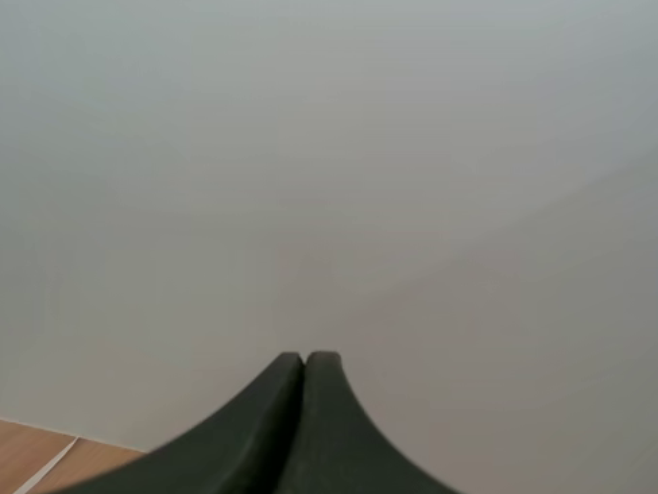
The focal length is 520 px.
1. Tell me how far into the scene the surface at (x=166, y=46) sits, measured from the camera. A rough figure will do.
around 20 inches
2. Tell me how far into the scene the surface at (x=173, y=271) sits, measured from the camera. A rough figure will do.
around 23 inches
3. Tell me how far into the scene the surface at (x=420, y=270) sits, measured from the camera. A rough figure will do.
around 20 inches
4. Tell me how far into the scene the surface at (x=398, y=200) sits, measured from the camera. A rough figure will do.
around 19 inches
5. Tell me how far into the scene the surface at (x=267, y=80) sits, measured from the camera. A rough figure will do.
around 19 inches
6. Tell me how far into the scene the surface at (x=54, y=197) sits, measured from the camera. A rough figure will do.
around 23 inches
